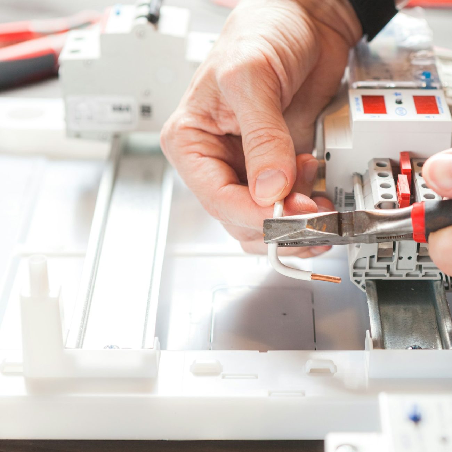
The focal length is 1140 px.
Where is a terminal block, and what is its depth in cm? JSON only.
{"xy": [392, 251], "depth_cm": 48.9}
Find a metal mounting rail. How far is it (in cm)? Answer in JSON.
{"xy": [125, 250], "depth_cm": 55.3}
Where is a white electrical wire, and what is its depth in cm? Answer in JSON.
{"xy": [290, 269], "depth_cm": 48.5}
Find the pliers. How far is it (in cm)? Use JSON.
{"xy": [378, 224], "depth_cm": 45.2}
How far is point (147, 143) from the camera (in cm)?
66.7
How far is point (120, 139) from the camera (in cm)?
65.4
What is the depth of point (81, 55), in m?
0.628
